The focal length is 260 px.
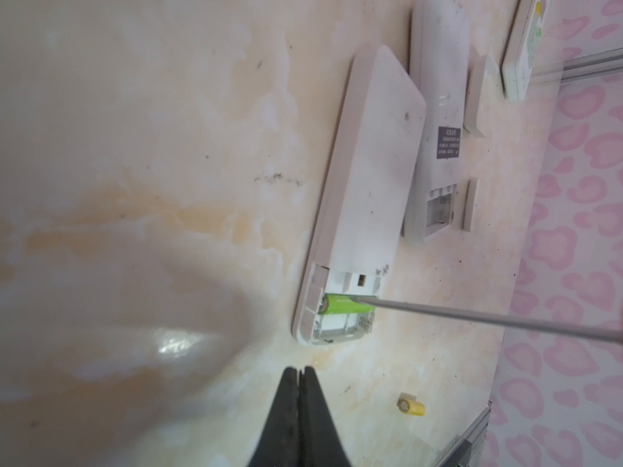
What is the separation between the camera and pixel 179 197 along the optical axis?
0.077m

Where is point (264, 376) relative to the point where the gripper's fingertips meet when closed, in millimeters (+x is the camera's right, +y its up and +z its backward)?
(-14, -7, -18)

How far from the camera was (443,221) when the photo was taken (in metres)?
0.198

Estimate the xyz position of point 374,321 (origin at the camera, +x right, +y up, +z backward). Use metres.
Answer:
(0.041, -0.054, -0.174)

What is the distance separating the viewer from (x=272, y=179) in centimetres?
10.0

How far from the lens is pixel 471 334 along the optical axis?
371 mm

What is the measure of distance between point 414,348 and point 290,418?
19.0 centimetres

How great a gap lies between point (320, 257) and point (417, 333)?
160 millimetres

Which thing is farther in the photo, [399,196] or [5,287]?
[399,196]

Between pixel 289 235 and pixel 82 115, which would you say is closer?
pixel 82 115

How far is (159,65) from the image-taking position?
2.70 inches

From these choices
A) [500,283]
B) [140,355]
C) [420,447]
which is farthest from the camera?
[500,283]

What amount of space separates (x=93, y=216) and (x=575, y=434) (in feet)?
2.695

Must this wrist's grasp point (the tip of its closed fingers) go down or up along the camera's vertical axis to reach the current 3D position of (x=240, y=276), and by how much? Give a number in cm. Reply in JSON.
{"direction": "up", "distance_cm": 3.6}

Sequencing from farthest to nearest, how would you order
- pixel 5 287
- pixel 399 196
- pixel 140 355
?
pixel 399 196
pixel 140 355
pixel 5 287

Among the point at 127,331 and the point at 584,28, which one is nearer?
the point at 127,331

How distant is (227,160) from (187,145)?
13 millimetres

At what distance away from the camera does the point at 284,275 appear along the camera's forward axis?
11.1 cm

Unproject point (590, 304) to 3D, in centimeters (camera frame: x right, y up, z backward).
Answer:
(55.9, -13.4, -55.7)

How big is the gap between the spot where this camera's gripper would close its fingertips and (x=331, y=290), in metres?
0.038

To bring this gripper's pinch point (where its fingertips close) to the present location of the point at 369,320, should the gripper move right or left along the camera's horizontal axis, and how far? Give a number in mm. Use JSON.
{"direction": "right", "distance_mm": 37}

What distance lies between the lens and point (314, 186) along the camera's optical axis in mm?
116

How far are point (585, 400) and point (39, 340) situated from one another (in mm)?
811

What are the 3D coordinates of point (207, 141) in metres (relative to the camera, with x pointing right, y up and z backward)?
(-0.033, 0.027, -0.081)

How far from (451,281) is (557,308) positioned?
50.0cm

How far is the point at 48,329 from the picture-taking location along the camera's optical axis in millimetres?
60

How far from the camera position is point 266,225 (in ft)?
0.332
